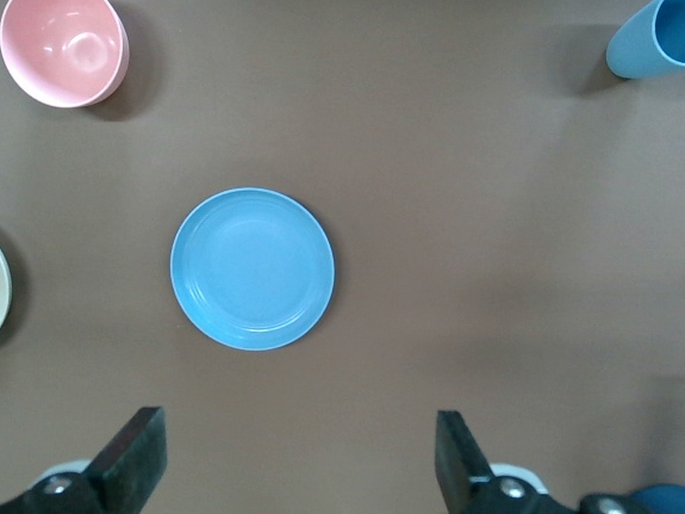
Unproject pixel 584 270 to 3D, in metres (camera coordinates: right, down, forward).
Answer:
(0.295, 0.016, 0.564)

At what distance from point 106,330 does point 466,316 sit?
462mm

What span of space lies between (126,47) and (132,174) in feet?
0.475

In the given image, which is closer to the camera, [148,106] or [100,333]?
[148,106]

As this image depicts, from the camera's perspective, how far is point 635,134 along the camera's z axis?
53.7 cm

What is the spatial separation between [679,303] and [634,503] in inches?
23.13

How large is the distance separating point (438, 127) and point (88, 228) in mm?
449

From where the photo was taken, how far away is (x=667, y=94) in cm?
53.0

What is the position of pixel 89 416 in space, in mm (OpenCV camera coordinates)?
(-340, 215, 611)

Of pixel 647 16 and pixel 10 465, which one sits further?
pixel 10 465

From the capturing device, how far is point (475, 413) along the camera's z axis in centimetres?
59.6

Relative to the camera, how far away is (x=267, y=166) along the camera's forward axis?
0.554 m

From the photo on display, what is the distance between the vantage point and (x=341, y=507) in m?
0.623

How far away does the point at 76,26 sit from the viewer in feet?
1.704

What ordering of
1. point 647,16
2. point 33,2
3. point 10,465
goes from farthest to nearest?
point 10,465 > point 33,2 > point 647,16

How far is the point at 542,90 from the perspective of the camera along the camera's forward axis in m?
0.532

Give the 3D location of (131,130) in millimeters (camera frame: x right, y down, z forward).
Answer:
(-256, -153, 551)

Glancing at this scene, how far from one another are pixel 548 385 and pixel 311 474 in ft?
1.083

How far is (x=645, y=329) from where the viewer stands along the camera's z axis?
57.3 cm

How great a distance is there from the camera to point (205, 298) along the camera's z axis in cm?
57.8

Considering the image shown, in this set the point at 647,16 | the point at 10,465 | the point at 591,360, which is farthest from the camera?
the point at 10,465

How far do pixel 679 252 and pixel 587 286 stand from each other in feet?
0.376

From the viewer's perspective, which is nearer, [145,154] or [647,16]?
[647,16]
